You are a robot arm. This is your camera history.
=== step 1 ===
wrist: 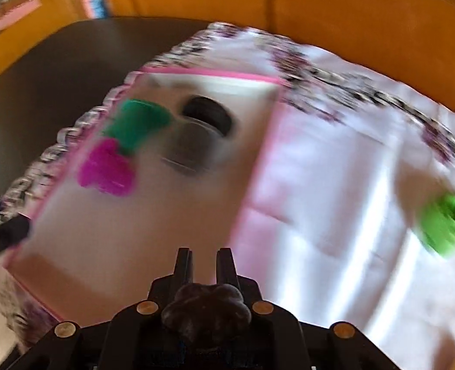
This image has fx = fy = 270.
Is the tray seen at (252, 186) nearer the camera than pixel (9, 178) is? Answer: yes
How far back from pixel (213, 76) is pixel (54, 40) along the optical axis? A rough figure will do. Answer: about 31 centimetres
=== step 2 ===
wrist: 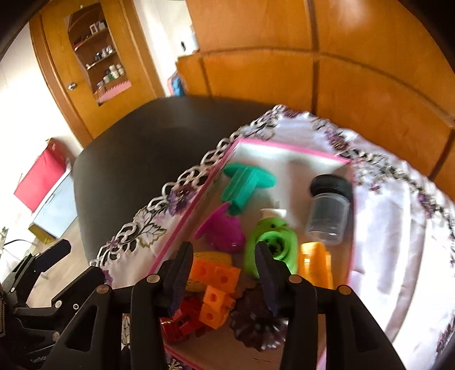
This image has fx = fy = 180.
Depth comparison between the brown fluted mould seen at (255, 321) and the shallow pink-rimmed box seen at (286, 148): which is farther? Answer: the shallow pink-rimmed box
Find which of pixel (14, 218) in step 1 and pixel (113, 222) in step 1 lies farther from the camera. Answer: pixel (113, 222) in step 1
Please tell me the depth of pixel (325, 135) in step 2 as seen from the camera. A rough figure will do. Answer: about 28 centimetres
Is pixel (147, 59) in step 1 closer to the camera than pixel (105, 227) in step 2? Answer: no
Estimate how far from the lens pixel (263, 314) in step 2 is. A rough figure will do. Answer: about 11 centimetres
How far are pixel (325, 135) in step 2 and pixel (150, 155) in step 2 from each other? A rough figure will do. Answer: about 38 centimetres
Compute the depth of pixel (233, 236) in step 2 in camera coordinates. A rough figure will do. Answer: about 17 centimetres
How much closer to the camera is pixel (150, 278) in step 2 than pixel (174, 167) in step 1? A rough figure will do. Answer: 18 centimetres
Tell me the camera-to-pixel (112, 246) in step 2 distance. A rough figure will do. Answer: about 23 centimetres
